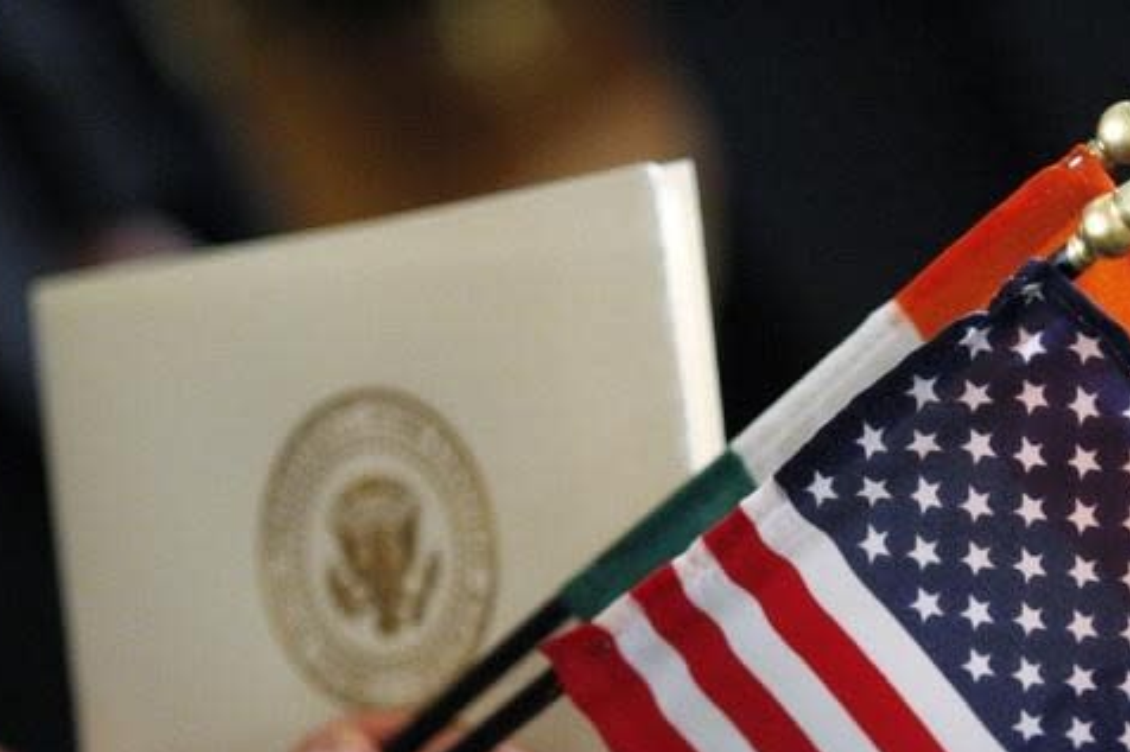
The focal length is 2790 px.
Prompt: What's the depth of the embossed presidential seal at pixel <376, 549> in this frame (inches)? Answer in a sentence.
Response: The embossed presidential seal at pixel <376, 549> has a depth from the camera of 20.6 inches.

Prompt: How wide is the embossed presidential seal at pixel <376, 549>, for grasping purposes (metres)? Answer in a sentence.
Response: The span of the embossed presidential seal at pixel <376, 549> from edge to edge is 0.059 metres.

